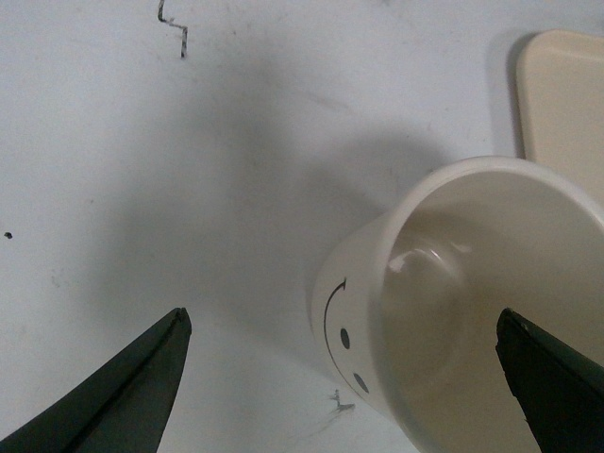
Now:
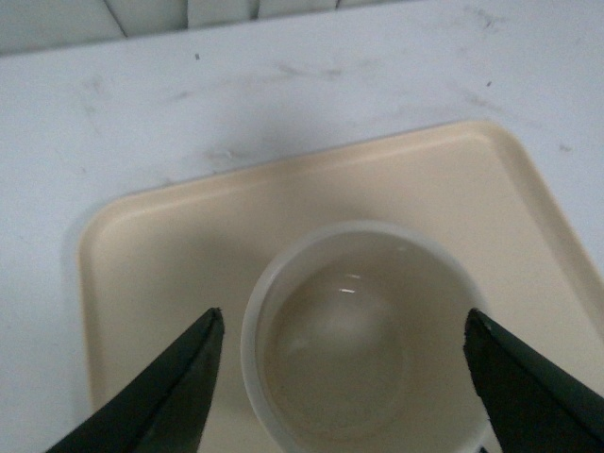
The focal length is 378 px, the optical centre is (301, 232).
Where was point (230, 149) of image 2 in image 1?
out of view
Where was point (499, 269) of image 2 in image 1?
out of view
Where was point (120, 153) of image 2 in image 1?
out of view
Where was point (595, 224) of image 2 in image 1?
out of view
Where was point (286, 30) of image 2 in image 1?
out of view
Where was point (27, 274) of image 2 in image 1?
[463, 66]
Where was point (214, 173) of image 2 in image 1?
out of view
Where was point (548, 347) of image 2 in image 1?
out of view
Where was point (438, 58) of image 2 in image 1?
out of view
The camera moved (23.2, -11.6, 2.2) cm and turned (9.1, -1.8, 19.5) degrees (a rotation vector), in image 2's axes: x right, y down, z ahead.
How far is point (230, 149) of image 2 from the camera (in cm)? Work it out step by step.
In image 1: out of view, so can't triangulate
Estimated depth ≈ 26.2 cm
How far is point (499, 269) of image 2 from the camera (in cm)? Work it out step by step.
In image 1: out of view, so can't triangulate
Estimated depth ≈ 23.9 cm
